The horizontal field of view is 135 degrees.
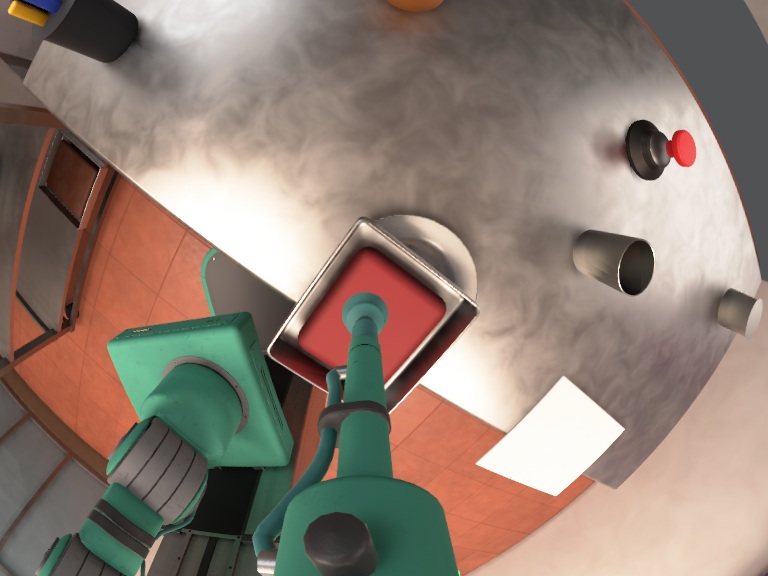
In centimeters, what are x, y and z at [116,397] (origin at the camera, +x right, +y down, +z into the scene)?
(-153.6, 62.9, 136.2)

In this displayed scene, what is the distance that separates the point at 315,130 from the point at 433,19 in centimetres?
20.6

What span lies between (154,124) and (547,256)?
54.6 cm

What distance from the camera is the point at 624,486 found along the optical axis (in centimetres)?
157.9

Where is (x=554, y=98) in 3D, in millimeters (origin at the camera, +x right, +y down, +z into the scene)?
(222, -247, 336)

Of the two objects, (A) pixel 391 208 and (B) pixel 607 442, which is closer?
(A) pixel 391 208

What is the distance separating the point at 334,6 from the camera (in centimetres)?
29.0

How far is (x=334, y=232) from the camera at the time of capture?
0.371 metres

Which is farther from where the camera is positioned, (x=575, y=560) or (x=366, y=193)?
(x=575, y=560)

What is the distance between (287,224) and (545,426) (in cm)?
50.6

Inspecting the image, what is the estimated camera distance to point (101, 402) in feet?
4.490

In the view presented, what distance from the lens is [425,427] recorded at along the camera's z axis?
58.80 inches

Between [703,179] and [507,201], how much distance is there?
17.74 inches

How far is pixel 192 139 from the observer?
0.324 m

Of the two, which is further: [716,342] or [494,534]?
[494,534]

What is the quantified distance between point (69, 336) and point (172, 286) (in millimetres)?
927

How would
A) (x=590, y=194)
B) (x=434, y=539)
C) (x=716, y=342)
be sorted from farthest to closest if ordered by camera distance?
(x=716, y=342) > (x=590, y=194) > (x=434, y=539)

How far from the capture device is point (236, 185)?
346 mm

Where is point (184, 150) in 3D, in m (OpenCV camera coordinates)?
(-0.246, -0.170, 0.327)

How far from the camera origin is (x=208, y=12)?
273 mm

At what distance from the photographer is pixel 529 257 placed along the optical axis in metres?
0.394

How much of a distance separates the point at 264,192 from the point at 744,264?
3.297ft

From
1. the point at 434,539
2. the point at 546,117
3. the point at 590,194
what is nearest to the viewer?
the point at 434,539
